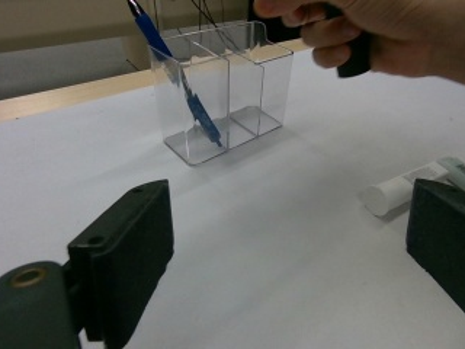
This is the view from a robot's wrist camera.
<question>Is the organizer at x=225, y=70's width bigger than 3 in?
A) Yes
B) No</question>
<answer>A)</answer>
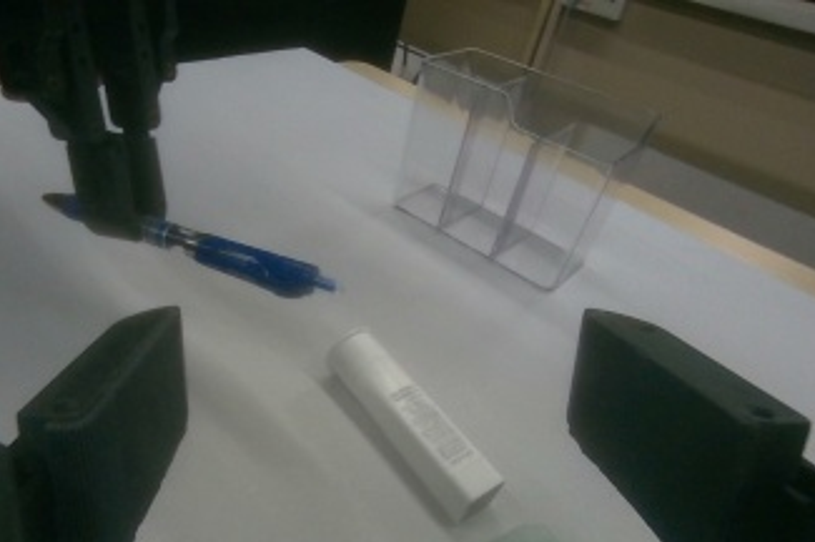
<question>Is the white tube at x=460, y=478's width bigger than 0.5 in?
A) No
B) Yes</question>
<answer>B)</answer>
